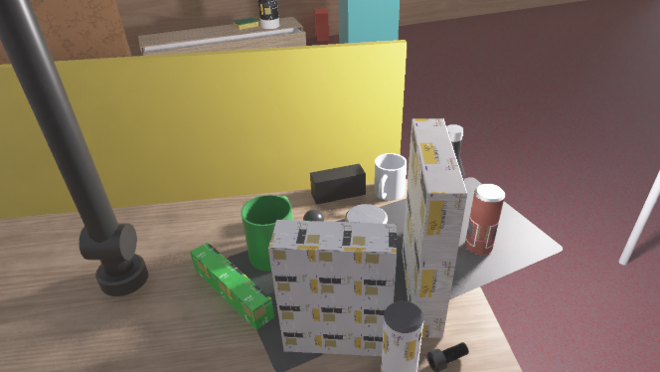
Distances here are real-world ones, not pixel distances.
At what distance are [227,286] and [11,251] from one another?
0.479 meters

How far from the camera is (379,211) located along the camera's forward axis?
3.174 feet

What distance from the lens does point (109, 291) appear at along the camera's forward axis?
846 millimetres

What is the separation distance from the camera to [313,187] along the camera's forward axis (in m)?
1.040

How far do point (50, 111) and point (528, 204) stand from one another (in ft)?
5.915

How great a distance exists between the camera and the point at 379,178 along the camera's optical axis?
3.390 ft

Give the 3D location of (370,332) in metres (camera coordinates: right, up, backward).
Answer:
(0.059, -0.215, -0.700)

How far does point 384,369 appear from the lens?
2.231 ft

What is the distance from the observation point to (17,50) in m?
0.618

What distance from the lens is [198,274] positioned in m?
0.893

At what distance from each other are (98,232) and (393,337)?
1.628 feet

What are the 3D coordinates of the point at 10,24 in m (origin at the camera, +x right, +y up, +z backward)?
(-0.378, 0.191, -0.602)

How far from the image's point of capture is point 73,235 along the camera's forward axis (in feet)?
3.273

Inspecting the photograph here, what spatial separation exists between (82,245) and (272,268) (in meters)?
0.365

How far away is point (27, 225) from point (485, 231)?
92.1 centimetres

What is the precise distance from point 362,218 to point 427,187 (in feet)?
1.179

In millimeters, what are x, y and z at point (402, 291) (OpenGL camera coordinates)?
(126, -185, -836)

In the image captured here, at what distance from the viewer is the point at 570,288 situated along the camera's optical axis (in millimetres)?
1607
